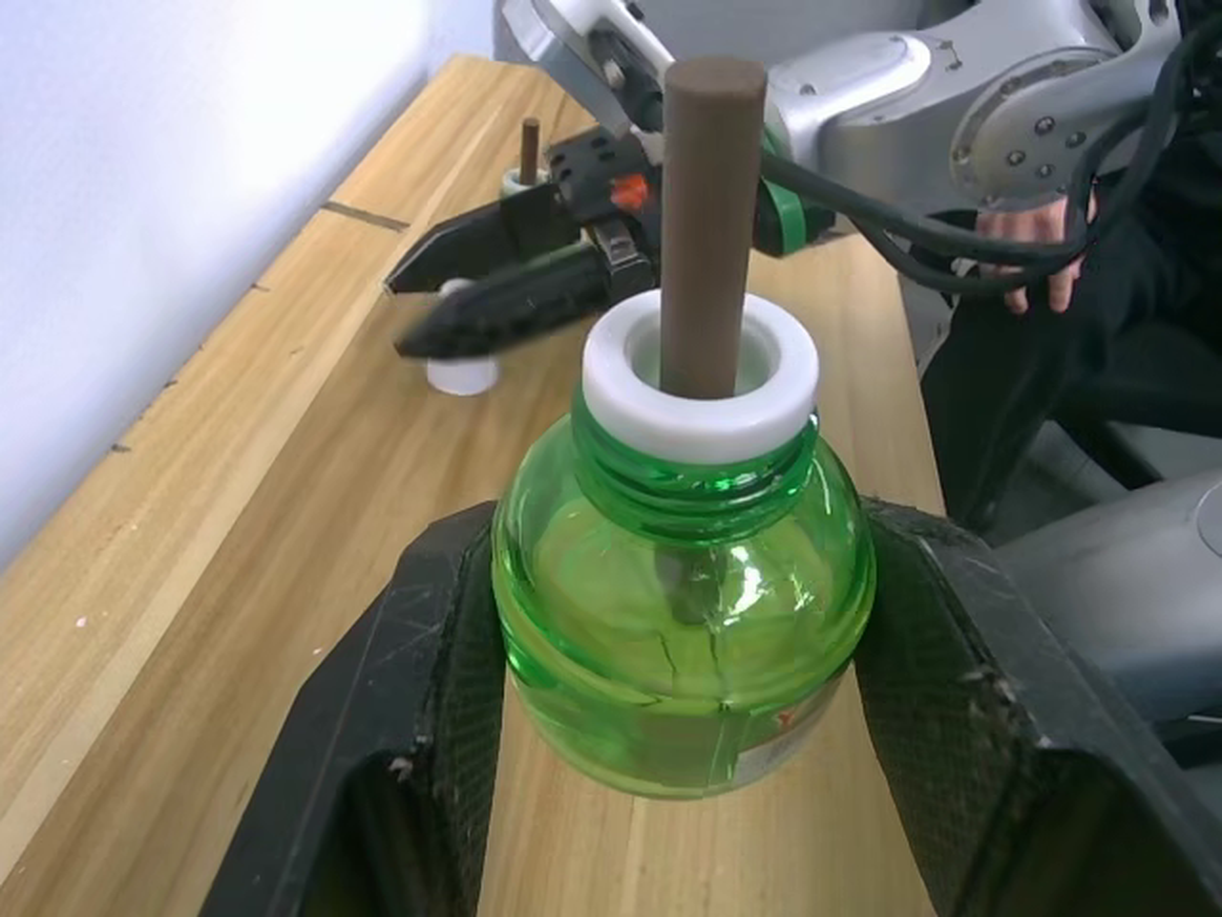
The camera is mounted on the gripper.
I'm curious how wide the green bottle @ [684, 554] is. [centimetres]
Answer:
about 3.9 centimetres
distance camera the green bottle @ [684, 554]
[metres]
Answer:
about 0.070 metres
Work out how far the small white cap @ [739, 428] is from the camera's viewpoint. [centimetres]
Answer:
about 6.2 centimetres
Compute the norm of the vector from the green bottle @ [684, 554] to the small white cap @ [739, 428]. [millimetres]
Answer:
about 15 millimetres
